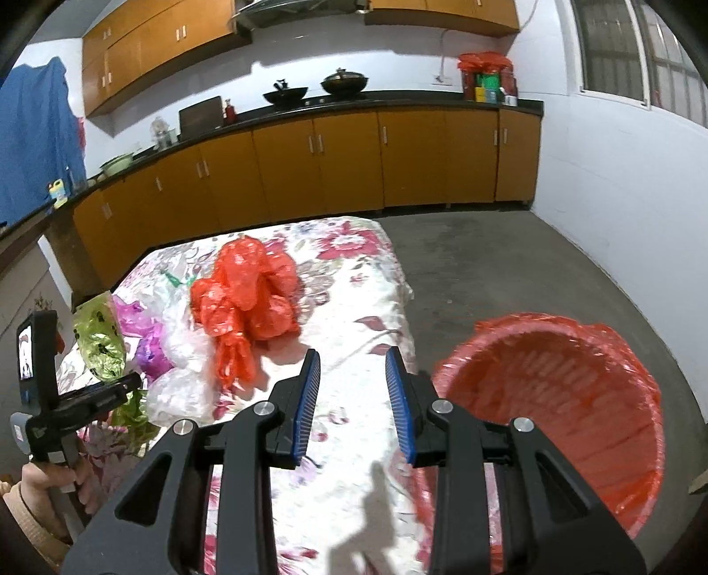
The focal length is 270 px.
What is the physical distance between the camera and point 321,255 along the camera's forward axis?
41.1 centimetres

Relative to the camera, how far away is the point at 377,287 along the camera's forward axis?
0.333 metres

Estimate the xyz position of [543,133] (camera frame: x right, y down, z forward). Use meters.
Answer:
(1.305, -1.059, 1.306)

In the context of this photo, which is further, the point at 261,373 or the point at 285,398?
the point at 261,373

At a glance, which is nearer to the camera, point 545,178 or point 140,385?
point 140,385

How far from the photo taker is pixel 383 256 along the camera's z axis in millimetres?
406

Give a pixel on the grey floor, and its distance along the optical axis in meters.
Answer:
(509, 265), 1.190 meters

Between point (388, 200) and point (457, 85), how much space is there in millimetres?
1216

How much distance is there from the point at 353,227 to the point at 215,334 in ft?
1.030

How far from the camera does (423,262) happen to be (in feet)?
4.203

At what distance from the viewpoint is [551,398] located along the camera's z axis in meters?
0.263

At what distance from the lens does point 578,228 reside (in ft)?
3.981

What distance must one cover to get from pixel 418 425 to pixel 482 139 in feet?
6.024

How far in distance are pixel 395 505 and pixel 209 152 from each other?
1.855 metres

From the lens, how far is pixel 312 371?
104 mm

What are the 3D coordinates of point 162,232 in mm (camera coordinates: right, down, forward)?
(-1455, -421, 1677)

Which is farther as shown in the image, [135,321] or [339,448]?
[135,321]

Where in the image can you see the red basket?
[575,398]

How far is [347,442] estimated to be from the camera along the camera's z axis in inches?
7.07
